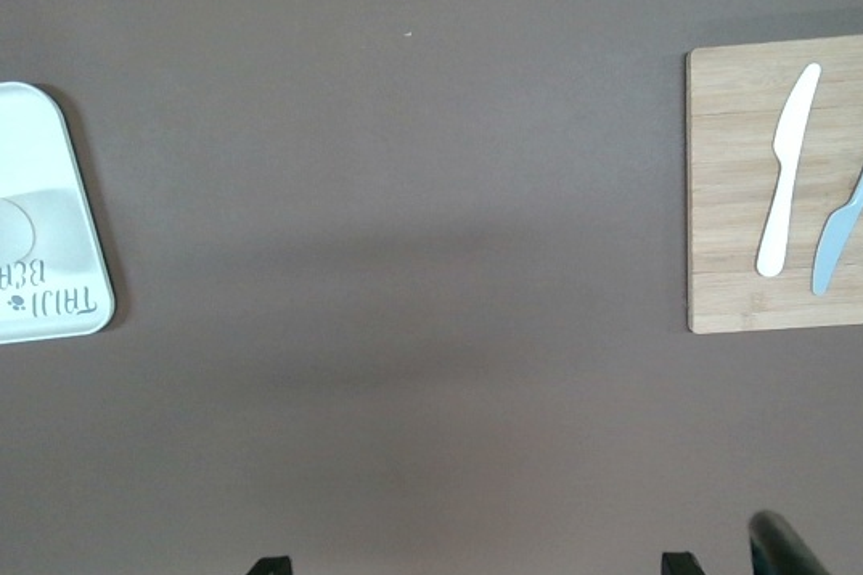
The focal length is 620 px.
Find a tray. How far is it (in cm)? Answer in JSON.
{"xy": [49, 214], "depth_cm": 55.2}
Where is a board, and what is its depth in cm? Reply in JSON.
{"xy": [852, 190], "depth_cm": 51.9}
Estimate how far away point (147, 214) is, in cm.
55.2
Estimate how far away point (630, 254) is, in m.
0.553
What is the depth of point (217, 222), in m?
0.553
